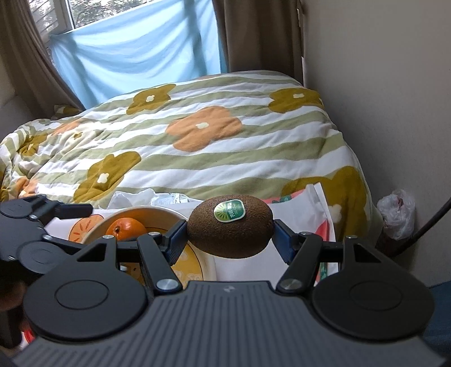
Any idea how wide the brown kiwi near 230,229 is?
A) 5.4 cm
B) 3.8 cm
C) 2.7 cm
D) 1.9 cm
A
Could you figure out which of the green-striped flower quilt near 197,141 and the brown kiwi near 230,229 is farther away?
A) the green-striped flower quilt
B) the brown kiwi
A
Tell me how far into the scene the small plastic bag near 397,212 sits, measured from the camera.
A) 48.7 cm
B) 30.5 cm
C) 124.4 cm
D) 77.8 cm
A
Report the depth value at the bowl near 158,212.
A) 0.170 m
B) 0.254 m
B
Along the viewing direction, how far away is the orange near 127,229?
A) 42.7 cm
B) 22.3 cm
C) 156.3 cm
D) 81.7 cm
B
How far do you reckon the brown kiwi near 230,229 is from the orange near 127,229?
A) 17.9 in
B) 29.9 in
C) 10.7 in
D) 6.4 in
D
